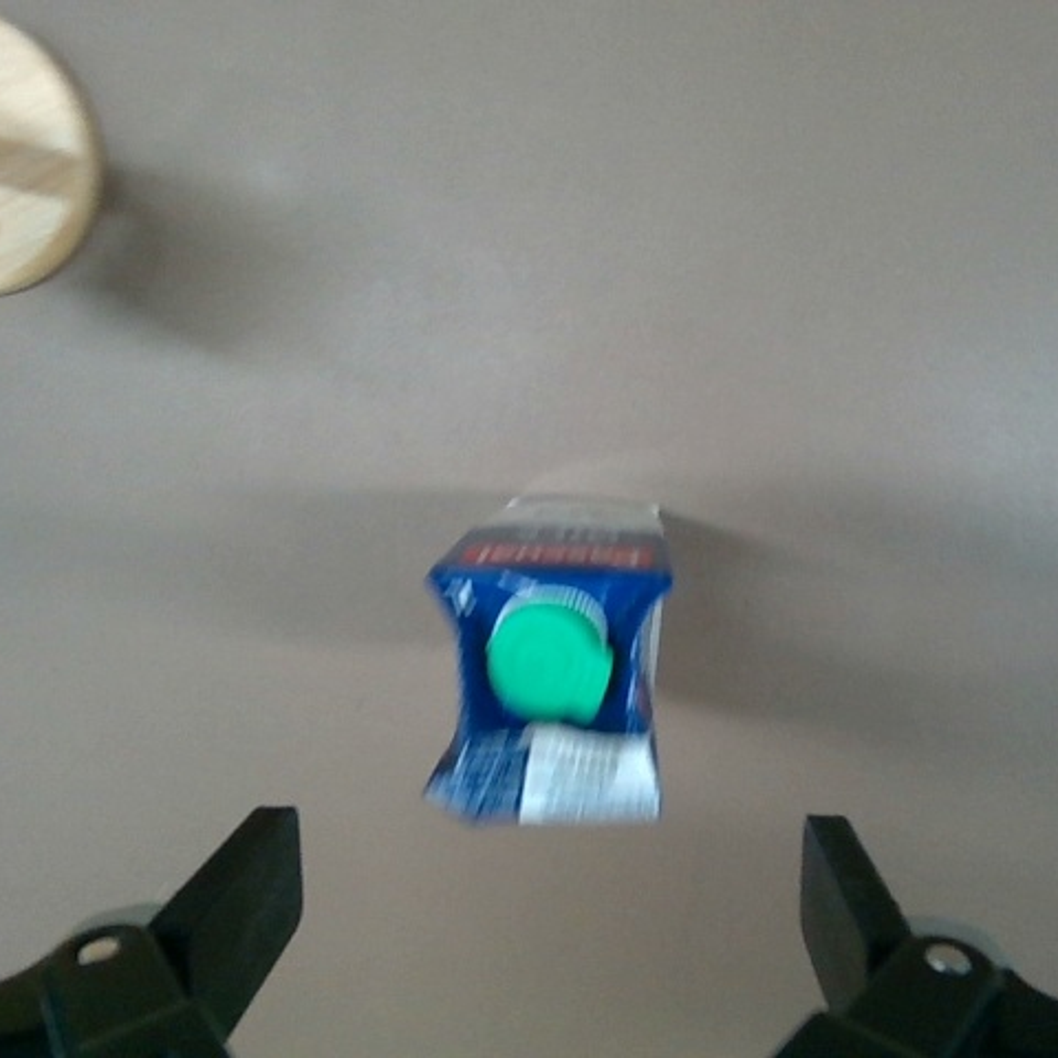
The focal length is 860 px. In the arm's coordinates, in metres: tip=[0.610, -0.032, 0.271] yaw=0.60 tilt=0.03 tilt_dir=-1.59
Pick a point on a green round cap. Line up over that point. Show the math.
Green round cap: pixel (547, 651)
Going straight down, the gripper lands at: (573, 732)
Offset right in the picture ≈ -0.007 m
Offset up in the picture ≈ 0.024 m
Picture right, in the arm's axes = (cos(yaw), sin(yaw)) = (cos(0.60), sin(0.60)) = (0.825, 0.565)
Picture up, in the arm's axes = (-sin(yaw), cos(yaw)) = (-0.565, 0.825)
Move = offset right · picture right + offset up · picture up = -0.007 · (0.825, 0.565) + 0.024 · (-0.565, 0.825) = (-0.019, 0.016) m
New position = tip + move = (0.610, -0.032) + (-0.019, 0.016) = (0.591, -0.016) m
Distance to move = √((-0.019)² + 0.016²) = 0.025 m
Lined up before moving (within 0.02 m)? 0.025 ≥ 0.02, so no
